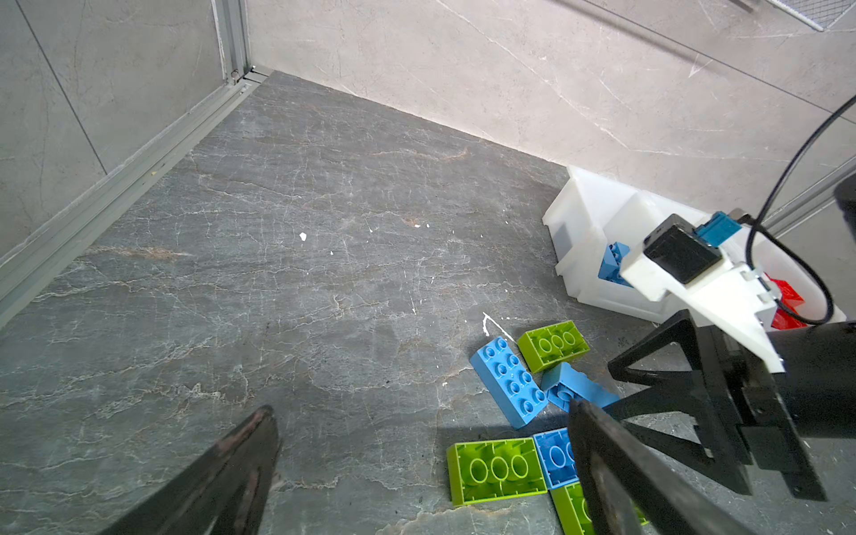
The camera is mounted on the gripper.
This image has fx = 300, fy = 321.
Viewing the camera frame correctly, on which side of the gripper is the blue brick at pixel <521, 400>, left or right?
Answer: Right.
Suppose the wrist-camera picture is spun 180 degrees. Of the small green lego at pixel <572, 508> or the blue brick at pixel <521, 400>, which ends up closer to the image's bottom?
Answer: The blue brick.
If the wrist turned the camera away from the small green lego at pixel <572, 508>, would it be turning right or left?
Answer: Left.
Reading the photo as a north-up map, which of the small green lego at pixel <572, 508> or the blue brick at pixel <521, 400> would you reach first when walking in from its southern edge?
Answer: The small green lego.
